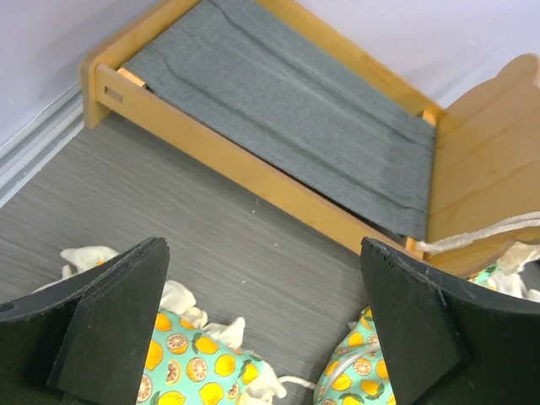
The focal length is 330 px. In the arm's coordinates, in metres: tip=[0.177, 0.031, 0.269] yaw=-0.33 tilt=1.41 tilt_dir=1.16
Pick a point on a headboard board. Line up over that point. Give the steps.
Headboard board: pixel (486, 164)
Where the gripper would land: (175, 321)
Error right in the picture ≈ 0.367 m
Error up in the picture ≈ 0.207 m
Picture right, in the arm's axes = (cos(yaw), sin(yaw)) = (cos(-0.33), sin(-0.33)) = (0.946, -0.324)
Picture up, in the arm's axes = (-sin(yaw), cos(yaw)) = (0.324, 0.946)
Move = error right × picture right + error up × picture up = 0.367 × (0.946, -0.324) + 0.207 × (0.324, 0.946) = (0.414, 0.077) m
Goal = tip + move = (0.177, 0.031) + (0.414, 0.077) = (0.591, 0.108) m
Length of the move = √(0.414² + 0.077²) = 0.421 m
Lined up to begin with (within 0.02 m)? 0.421 ≥ 0.02, so no
